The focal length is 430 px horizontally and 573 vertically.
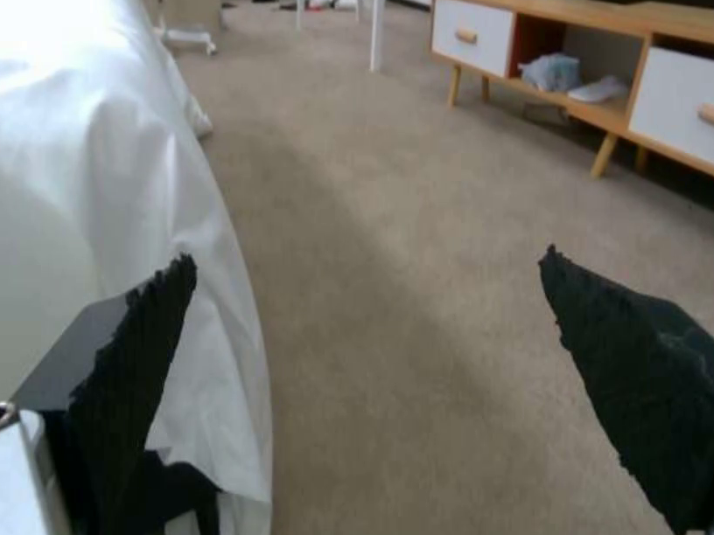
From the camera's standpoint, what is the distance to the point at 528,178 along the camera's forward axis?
152.6 cm

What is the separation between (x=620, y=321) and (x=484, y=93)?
224.5 cm

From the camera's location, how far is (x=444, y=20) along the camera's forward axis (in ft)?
6.560

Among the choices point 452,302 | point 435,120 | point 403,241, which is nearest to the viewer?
point 452,302

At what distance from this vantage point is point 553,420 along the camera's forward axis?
2.632 feet

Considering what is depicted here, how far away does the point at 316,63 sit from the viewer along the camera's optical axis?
267.8 centimetres

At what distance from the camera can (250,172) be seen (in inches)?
61.14

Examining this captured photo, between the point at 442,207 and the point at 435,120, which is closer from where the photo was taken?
the point at 442,207

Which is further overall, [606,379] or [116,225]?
[116,225]

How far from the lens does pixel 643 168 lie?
157.8 centimetres

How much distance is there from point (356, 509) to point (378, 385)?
0.717 ft

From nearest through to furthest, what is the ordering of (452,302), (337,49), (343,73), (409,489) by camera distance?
(409,489)
(452,302)
(343,73)
(337,49)

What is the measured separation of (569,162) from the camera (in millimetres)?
1620

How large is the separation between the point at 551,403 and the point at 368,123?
1.318 metres

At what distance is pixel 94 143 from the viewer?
300 millimetres

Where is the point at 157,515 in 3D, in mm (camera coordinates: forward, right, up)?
(442, -213, -199)

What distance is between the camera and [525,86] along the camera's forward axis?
1.683 meters

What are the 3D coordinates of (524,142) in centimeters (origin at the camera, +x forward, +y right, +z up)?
(175.8, 67.3, 38.0)

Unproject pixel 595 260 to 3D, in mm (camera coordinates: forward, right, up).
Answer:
(1166, 633, 13)

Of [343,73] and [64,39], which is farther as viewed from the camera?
[343,73]

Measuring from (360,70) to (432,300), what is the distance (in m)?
1.800

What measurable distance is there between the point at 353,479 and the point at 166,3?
2.971 meters

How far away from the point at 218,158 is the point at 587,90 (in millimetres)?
1378
